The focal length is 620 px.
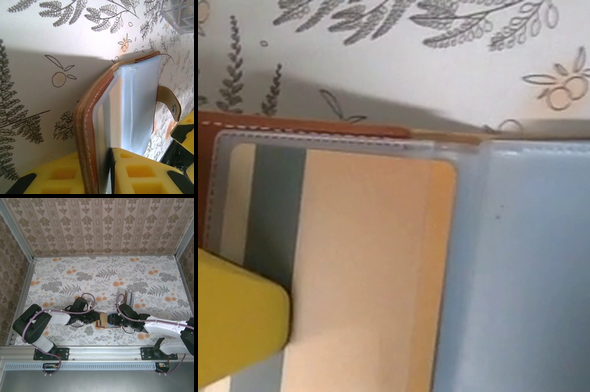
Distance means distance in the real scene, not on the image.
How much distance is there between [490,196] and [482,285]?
0.74 inches

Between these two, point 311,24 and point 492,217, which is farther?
point 311,24

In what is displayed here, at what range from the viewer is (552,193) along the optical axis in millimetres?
124

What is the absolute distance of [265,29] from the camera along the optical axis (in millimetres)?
190

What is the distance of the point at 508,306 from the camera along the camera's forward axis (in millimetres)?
126

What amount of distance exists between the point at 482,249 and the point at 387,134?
0.034 metres

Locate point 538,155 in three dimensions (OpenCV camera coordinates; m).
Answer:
(0.029, -0.008, 0.126)

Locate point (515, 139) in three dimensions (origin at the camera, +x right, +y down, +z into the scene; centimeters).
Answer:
(2.7, -1.2, 13.9)

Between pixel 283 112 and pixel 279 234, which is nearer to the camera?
pixel 279 234

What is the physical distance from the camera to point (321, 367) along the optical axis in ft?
0.457

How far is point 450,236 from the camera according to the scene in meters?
0.133

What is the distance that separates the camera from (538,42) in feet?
0.457

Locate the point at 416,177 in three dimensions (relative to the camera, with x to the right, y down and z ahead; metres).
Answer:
(0.005, -0.004, 0.136)

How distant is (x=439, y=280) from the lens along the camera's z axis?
13.3cm

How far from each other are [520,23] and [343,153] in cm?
4.9

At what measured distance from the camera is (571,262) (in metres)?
0.120

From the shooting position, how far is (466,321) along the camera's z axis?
130 mm

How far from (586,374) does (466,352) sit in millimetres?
26

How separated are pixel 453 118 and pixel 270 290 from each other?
0.191 feet

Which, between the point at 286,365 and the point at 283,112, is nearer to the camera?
the point at 286,365

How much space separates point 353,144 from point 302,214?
0.020 m
